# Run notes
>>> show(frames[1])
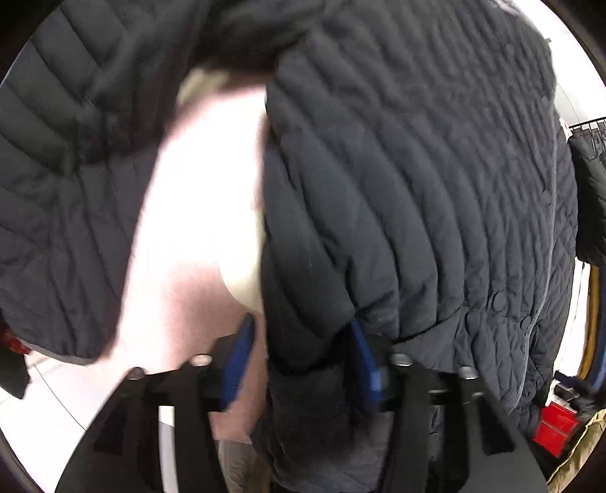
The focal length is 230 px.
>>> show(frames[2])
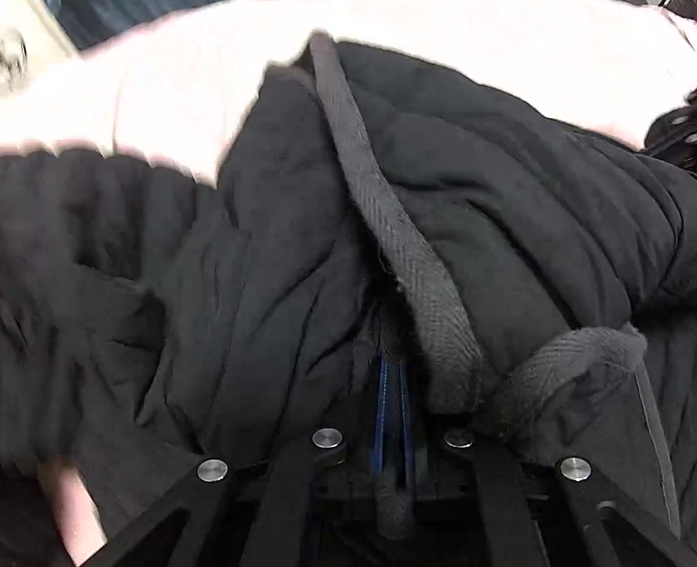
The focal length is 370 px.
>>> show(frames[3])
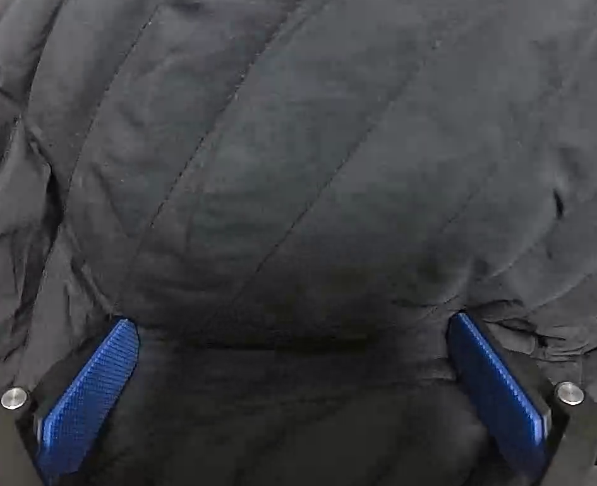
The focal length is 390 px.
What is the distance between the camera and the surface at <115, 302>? 122 millimetres
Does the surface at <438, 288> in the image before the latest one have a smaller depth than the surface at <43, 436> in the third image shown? nope
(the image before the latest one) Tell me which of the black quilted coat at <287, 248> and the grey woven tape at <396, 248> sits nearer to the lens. the grey woven tape
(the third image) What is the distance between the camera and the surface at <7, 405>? 62 millimetres
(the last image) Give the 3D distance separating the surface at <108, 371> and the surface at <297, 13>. 106 millimetres
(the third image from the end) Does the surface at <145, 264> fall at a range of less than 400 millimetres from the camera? yep
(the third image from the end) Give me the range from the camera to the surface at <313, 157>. 106 millimetres
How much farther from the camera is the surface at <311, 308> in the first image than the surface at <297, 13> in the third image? 26 millimetres
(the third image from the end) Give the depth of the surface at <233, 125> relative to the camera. 163 millimetres
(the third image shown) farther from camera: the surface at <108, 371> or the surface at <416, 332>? the surface at <416, 332>
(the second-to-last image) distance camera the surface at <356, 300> 129 millimetres
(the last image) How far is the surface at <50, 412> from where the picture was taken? 64 millimetres
